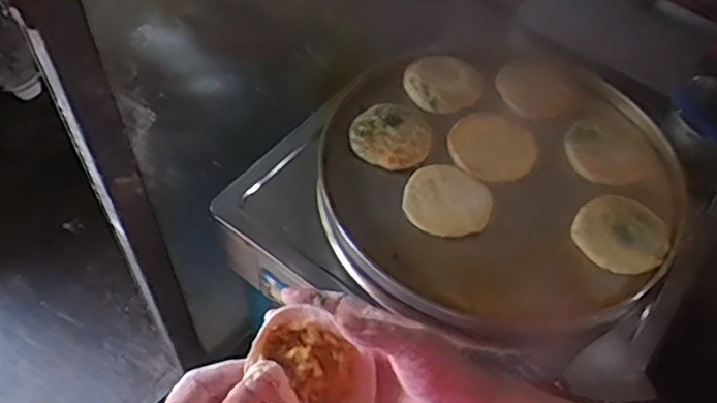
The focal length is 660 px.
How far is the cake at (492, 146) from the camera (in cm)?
102.9
